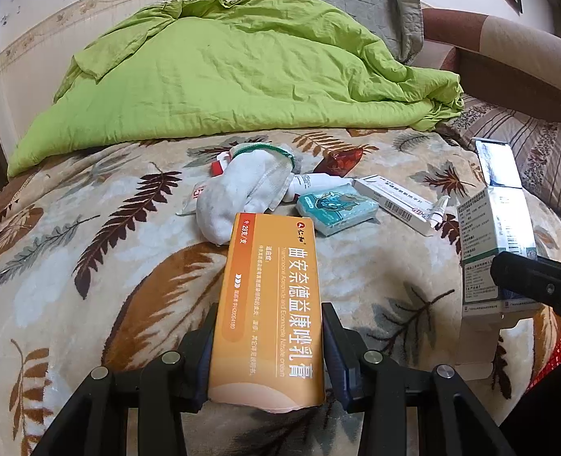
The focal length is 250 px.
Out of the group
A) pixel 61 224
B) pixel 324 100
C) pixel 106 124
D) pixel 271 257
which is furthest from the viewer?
pixel 324 100

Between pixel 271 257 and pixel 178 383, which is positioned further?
pixel 271 257

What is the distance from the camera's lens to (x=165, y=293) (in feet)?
0.57

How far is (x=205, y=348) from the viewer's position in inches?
3.25

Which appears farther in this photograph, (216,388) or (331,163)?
(331,163)

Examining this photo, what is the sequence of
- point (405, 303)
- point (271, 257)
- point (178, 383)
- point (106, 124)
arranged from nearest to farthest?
point (178, 383), point (271, 257), point (405, 303), point (106, 124)

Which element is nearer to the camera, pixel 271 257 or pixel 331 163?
pixel 271 257

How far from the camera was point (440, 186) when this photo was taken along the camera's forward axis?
0.34 metres

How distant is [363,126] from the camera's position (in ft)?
1.74

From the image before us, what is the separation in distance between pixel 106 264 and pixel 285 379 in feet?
0.64

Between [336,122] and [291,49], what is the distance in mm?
270

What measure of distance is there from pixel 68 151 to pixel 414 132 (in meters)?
0.87

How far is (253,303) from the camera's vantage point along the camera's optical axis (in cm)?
10.4

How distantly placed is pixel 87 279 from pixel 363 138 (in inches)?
20.16

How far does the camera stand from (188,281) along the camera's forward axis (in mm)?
185

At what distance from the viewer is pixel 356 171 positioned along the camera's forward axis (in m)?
0.35

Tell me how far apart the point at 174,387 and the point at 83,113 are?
1.973ft

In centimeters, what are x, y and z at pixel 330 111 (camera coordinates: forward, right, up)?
(49.9, 11.0, 25.5)

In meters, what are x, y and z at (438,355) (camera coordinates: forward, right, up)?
(0.135, 0.114, -0.088)

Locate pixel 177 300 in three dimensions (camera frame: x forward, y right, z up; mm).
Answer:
(168, -77, -53)

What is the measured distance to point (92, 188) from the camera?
31.2 centimetres

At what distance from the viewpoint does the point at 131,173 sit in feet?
1.00

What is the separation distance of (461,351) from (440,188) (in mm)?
282
